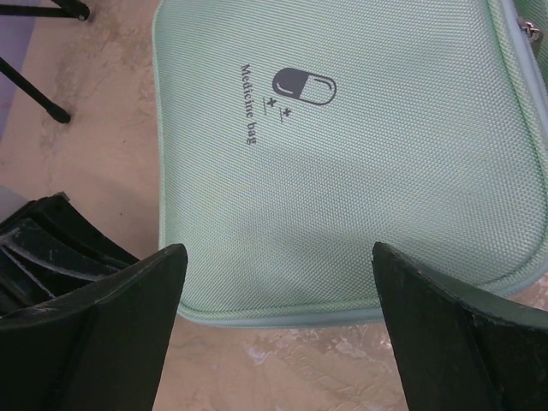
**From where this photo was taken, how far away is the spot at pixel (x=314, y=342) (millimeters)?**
268

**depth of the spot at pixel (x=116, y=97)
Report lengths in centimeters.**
41.8

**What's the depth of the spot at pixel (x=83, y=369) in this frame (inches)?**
2.9

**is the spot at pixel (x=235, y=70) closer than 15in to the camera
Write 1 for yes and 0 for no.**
1

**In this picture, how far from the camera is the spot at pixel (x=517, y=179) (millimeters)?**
141

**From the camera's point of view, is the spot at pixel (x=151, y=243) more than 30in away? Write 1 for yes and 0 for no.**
0

